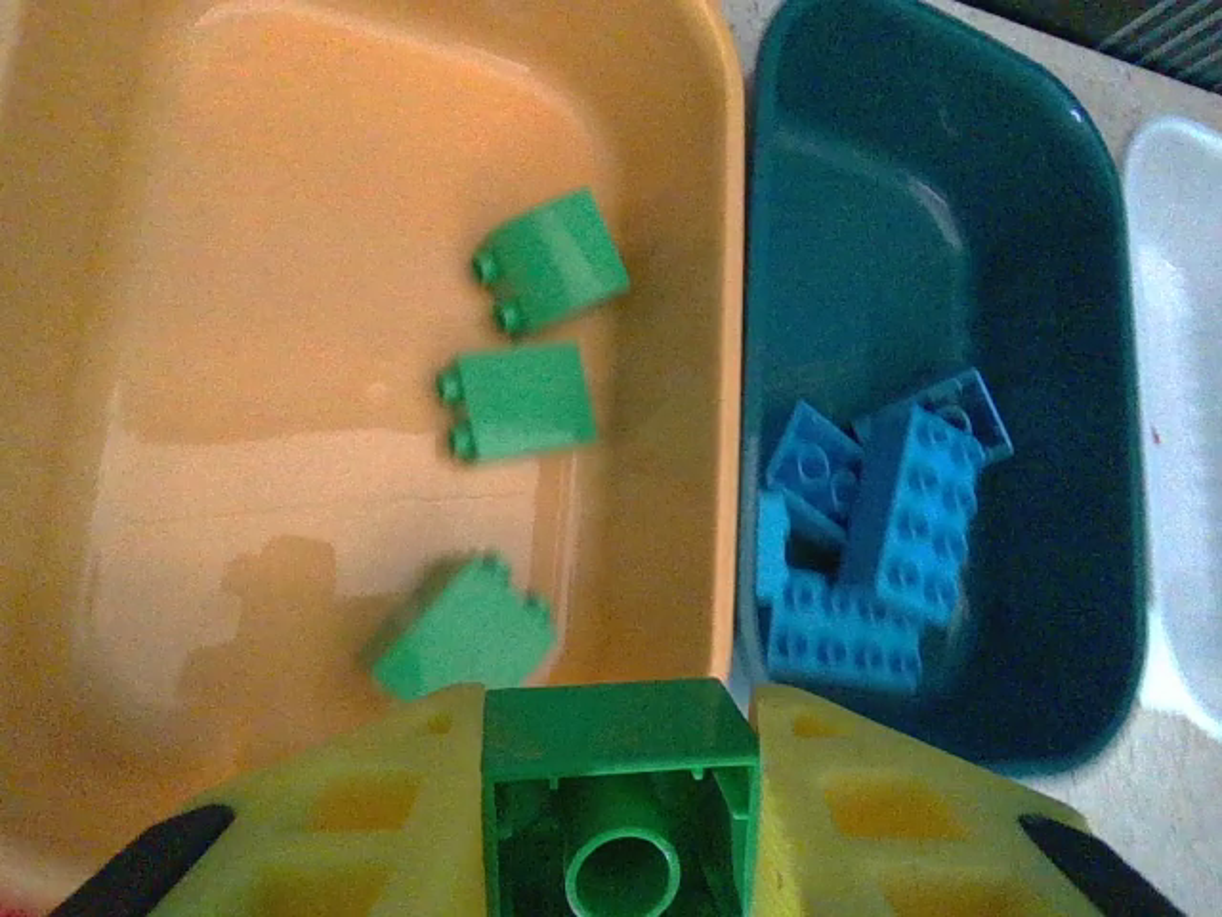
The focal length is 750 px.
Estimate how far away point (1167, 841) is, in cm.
33.4
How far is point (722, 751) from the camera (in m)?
0.071
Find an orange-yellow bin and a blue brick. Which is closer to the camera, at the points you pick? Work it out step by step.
Orange-yellow bin: pixel (252, 191), depth ≈ 20.6 cm
Blue brick: pixel (905, 553), depth ≈ 23.2 cm
Depths: 20.6 < 23.2
Answer: orange-yellow bin
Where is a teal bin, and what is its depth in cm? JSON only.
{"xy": [936, 220], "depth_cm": 31.7}
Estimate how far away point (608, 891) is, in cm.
7.3
